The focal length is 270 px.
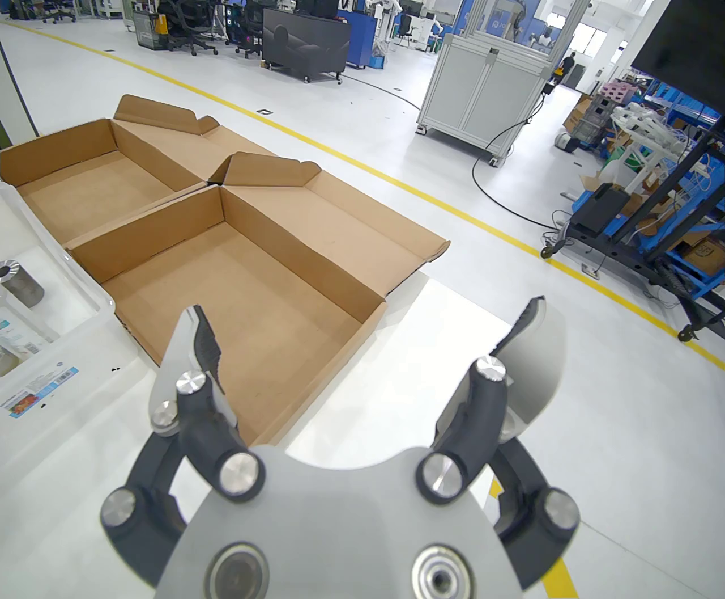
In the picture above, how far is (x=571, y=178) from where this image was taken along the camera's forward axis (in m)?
2.952

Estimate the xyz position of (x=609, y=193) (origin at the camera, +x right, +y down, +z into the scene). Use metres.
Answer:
(1.594, -0.596, 1.564)

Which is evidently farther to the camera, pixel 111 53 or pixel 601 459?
pixel 111 53

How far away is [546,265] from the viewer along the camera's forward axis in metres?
1.702

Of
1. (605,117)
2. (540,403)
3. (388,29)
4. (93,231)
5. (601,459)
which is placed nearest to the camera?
(540,403)

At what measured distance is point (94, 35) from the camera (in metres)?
3.355

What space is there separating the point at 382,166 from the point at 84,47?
412.4 cm

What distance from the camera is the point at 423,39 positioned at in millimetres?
6624

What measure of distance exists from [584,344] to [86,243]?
1.819 metres

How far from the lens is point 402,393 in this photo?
0.345m

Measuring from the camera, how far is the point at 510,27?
2146 mm

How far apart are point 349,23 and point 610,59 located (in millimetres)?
5069

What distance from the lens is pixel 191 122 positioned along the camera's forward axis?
639 mm

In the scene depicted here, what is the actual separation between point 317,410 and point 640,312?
2286 mm

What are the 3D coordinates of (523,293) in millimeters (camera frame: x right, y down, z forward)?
(931, 26, 1449)

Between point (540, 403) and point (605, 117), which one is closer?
point (540, 403)

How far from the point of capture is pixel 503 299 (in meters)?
1.379

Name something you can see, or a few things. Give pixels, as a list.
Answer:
- cylinder (21, 280)
